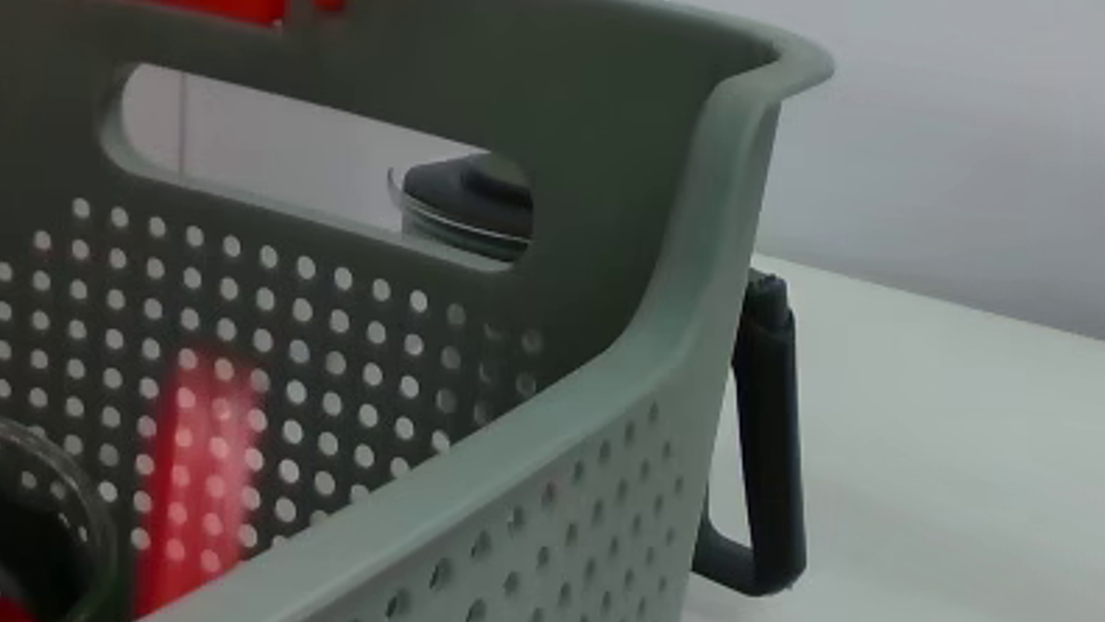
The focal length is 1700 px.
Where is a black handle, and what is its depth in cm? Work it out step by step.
Position in the image: (760, 567)
Edge pixels: (743, 591), (794, 325)
Apparent span = √((794 - 743)² + (591 - 325)²) = 271 px
True span ≈ 7.9 cm
Depth = focal length × true span / apparent span = 1700 × 7.9 / 271 = 49.6 cm
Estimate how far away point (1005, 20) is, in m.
0.821
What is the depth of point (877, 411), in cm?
69.9
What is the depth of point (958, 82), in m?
0.838
